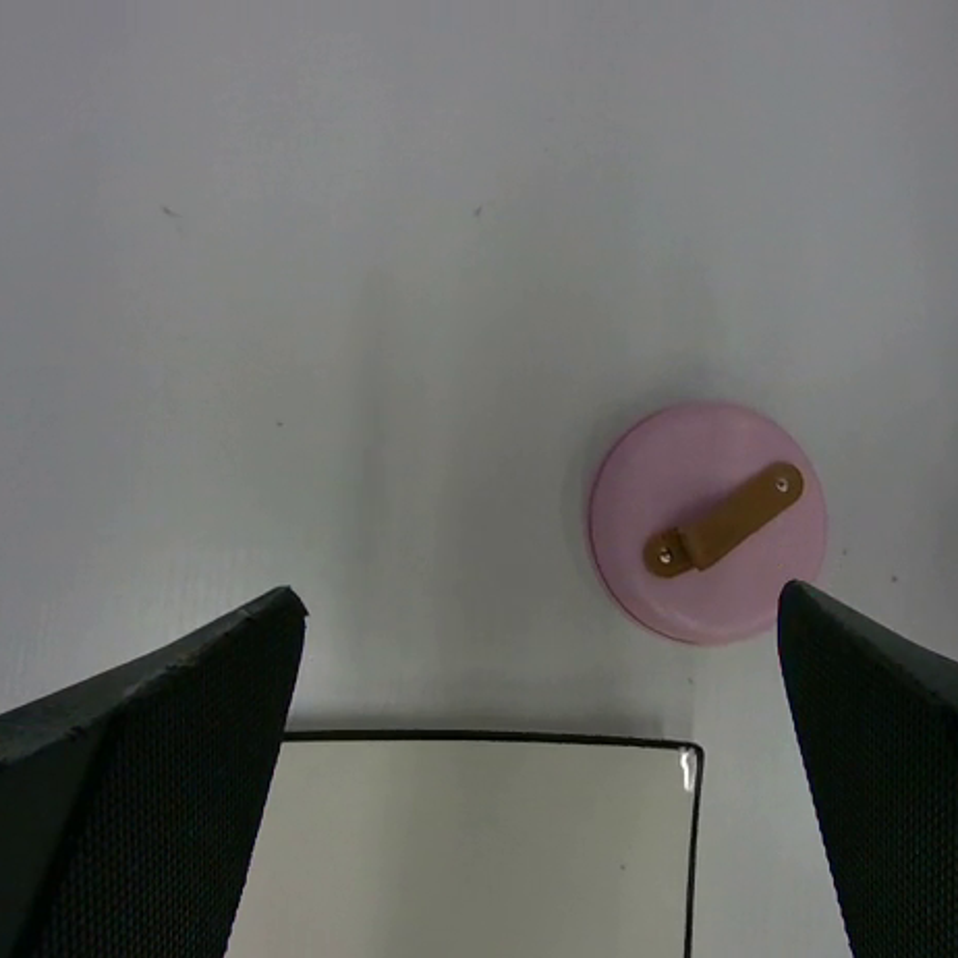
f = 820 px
Input: From the camera's point of view, which way should the gripper move to get away from the pink lid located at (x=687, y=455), left or right?
Output: Left
Input: Would telling the robot to swing its gripper leftward in the camera frame send it away from it or toward it, with respect to the pink lid?
Output: Away from it
